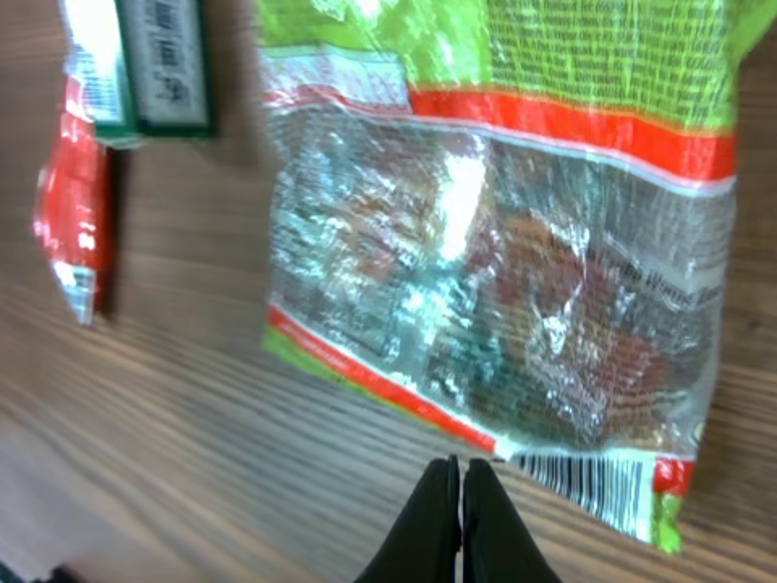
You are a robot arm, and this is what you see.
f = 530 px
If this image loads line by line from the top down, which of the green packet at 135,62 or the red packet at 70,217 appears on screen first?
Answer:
The green packet
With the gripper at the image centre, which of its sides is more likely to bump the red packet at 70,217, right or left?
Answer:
Left
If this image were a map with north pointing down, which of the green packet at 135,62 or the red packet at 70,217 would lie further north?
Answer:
The red packet
